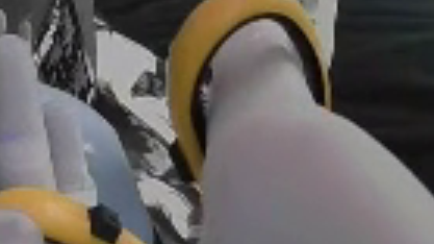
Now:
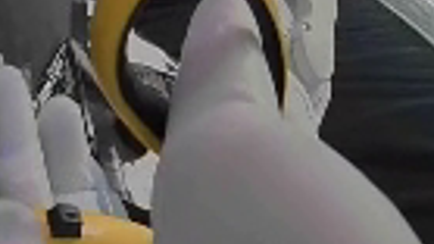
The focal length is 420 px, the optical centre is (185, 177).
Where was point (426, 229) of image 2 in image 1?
[424, 166]
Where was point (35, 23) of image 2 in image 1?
out of view
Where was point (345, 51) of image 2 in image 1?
out of view
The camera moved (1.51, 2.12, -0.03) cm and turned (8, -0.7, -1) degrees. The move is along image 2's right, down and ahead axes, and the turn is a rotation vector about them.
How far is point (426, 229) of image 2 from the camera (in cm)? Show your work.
Same point in image 1: (424, 166)
Lens distortion: too large to triangulate
Estimated depth ≈ 115.0 cm
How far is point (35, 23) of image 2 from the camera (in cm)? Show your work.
Same point in image 1: out of view, so can't triangulate
Estimated depth ≈ 56.6 cm
